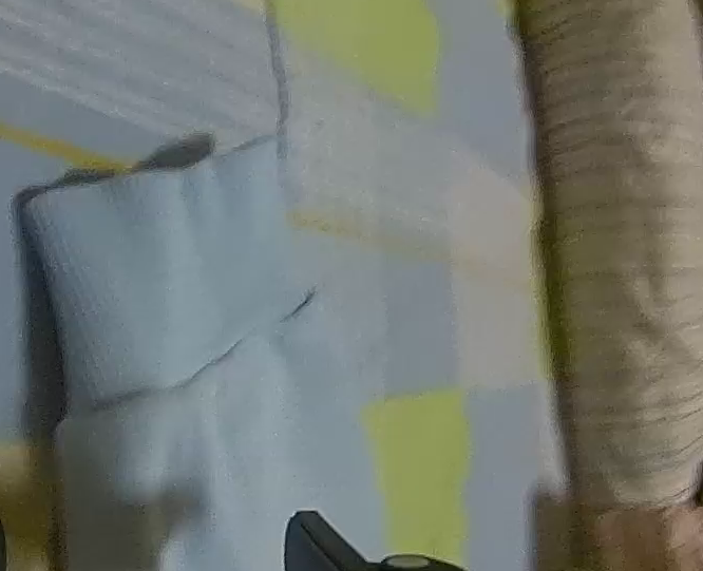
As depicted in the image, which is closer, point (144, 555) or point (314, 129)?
point (144, 555)

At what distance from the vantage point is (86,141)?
179 mm

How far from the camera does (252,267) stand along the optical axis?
0.23 metres

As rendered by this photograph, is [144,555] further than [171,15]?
No

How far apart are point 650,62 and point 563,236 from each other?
0.15 meters

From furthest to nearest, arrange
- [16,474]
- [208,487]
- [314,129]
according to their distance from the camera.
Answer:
1. [314,129]
2. [208,487]
3. [16,474]

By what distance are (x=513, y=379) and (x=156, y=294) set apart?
1.070 ft

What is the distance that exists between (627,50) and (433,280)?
30.3 cm

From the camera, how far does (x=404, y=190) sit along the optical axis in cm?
35.4

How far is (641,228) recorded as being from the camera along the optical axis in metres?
0.55

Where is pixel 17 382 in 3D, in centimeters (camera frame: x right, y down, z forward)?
(-6.9, 2.0, 15.2)

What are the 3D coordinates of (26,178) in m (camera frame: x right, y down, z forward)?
(-0.071, -0.025, 0.161)

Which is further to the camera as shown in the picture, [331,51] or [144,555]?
[331,51]

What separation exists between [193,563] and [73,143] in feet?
0.35

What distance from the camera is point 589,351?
561 millimetres

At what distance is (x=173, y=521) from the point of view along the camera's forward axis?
175 mm

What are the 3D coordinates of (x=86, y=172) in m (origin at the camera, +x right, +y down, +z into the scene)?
(-0.062, -0.028, 0.179)

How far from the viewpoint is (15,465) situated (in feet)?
0.49

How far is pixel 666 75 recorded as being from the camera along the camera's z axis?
553mm

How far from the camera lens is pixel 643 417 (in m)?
0.54

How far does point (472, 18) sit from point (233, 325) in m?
0.36

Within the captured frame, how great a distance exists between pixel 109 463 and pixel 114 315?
0.113 ft

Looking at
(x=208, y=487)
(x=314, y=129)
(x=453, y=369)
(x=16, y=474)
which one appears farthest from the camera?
(x=453, y=369)
